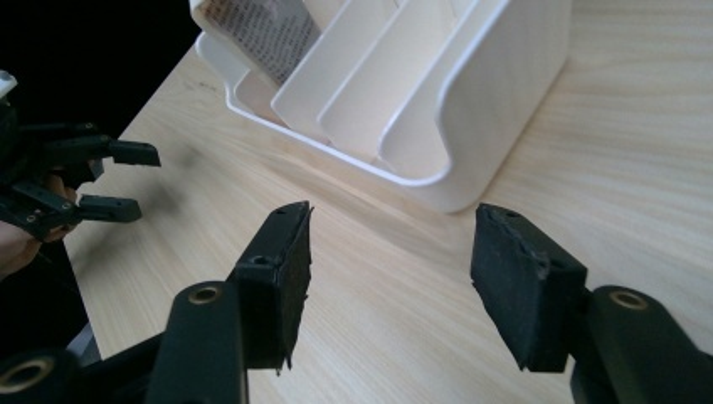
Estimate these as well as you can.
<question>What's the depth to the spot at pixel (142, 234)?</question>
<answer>14.8 inches</answer>
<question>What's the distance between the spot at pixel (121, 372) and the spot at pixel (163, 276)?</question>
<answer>11.7 inches</answer>
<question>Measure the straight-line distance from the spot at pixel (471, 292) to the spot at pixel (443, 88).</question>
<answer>4.2 inches</answer>
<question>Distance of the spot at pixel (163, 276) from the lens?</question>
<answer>12.7 inches</answer>
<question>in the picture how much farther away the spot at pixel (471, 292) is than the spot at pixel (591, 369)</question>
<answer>4.8 inches</answer>
